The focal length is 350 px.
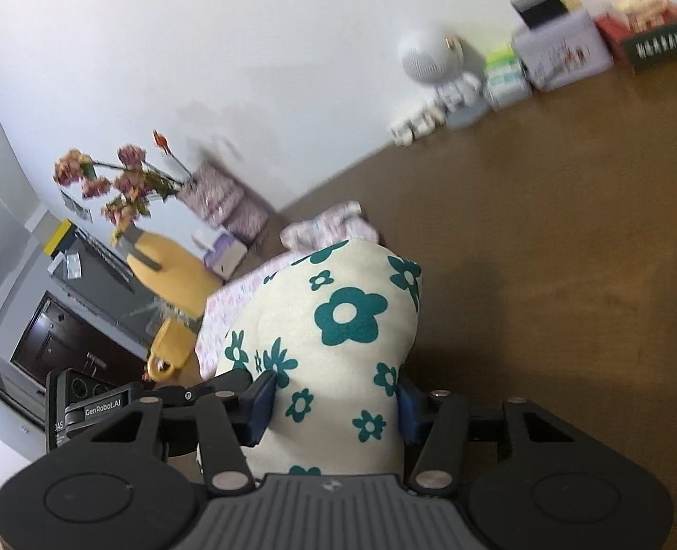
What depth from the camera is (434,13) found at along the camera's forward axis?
343 millimetres

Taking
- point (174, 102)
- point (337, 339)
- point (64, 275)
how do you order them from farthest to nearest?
point (64, 275) > point (174, 102) > point (337, 339)

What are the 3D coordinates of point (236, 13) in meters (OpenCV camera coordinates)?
(-0.166, -0.438, 0.446)

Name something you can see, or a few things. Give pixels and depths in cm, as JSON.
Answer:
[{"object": "dark cabinet", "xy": [62, 338], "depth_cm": 276.0}, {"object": "white round speaker", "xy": [425, 55], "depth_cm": 34.4}, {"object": "yellow round table", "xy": [170, 268], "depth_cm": 75.3}]

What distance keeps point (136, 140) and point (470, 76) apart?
3.072ft

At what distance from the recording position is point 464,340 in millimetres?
197

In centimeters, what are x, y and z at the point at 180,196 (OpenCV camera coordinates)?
(-39.7, -20.1, 80.8)

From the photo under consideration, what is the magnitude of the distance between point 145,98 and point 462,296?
0.88 meters

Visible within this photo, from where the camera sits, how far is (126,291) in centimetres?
254.4

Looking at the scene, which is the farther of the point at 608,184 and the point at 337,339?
the point at 608,184

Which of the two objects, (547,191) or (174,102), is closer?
(547,191)

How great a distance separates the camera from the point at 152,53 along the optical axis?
57.2cm

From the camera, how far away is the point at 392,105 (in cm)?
50.0

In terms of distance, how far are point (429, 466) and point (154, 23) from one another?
0.80 meters

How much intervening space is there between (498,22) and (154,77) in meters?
0.70

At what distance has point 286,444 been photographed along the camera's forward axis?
11.9cm

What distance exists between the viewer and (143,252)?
721 millimetres

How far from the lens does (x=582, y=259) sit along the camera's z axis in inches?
6.39
